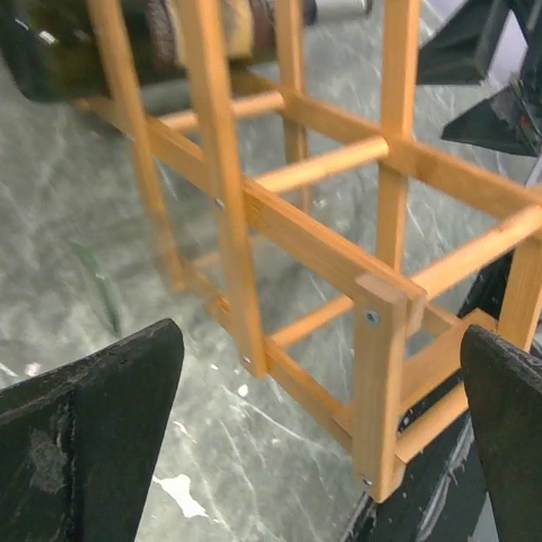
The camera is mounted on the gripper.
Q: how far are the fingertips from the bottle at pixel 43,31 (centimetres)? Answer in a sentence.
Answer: The separation between the fingertips and the bottle at pixel 43,31 measures 25.4 centimeters.
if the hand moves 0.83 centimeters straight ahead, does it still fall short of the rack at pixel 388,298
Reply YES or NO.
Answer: YES
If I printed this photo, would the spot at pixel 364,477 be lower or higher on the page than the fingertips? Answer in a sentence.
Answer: The spot at pixel 364,477 is lower in the photo.
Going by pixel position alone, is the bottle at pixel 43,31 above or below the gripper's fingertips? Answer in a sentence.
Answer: In the shot, the bottle at pixel 43,31 is above the gripper's fingertips.
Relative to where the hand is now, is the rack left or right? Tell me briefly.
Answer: The rack lies to the gripper's right.
